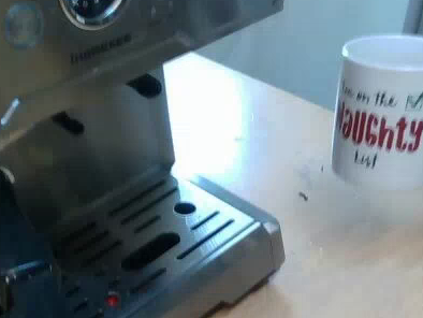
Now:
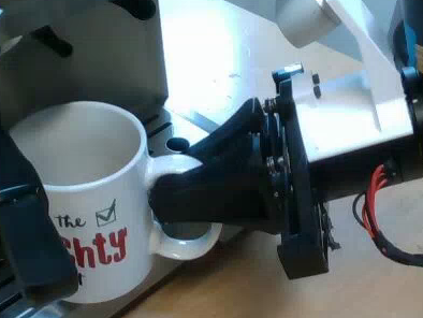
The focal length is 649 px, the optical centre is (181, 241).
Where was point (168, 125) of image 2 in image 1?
[174, 190]
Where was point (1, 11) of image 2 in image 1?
[18, 102]
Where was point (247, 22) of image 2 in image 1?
[251, 87]
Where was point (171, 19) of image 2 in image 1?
[176, 86]
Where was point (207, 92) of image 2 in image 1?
[212, 155]
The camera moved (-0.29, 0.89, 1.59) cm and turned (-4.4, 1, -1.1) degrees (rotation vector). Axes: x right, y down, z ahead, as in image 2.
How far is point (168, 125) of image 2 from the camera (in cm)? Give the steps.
Same point in image 1: (174, 190)
Lens distortion: small
Corrected for the turn = (174, 190) rotated by (4.4, -1, 1.1) degrees = (164, 139)
Disparity in y = 139 - 125 = 14 px
Pixels from centre = 139 - 241 = -102 px
Depth = (focal length * move down - pixels from centre * move ahead) / disparity = (649 * 0.89 - (-102) * 1.59) / 14 = (577.61 - (-162.18)) / 14 = 739.79 / 14 = 52.8 cm
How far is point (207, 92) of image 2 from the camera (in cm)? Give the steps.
Same point in image 1: (212, 155)
Lens distortion: small
Corrected for the turn = (212, 155) rotated by (4.4, -1, 1.1) degrees = (203, 104)
Disparity in y = 104 - 92 = 12 px
Pixels from centre = 104 - 241 = -137 px
Depth = (focal length * move down - pixels from centre * move ahead) / disparity = (649 * 0.89 - (-137) * 1.59) / 12 = (577.61 - (-217.83)) / 12 = 795.44 / 12 = 66.3 cm
